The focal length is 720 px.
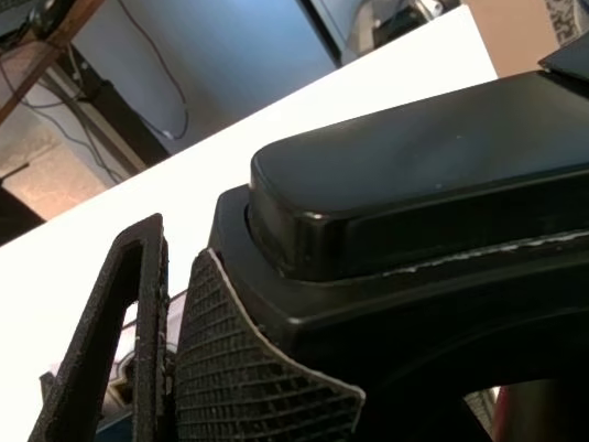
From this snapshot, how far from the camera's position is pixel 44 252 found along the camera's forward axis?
1.872 feet

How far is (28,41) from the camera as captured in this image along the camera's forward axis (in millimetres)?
1100

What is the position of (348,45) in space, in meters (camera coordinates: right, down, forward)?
(0.119, -0.413, 1.783)

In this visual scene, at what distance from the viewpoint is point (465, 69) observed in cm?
47.0

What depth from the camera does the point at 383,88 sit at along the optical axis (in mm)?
491

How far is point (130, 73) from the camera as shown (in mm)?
1780

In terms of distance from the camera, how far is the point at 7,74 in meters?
1.061

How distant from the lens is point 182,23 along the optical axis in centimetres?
175.1

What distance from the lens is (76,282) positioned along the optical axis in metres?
0.525

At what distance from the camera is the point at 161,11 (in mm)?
1722

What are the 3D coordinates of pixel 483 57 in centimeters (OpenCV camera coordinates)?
(11.3, -9.8, 47.0)
